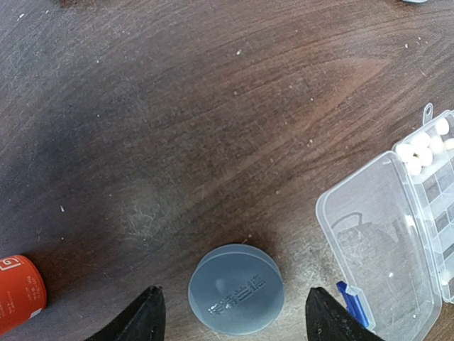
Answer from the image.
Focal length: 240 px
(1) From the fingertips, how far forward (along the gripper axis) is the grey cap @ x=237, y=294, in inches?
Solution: 0.6
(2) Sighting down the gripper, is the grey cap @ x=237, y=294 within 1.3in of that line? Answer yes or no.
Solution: yes
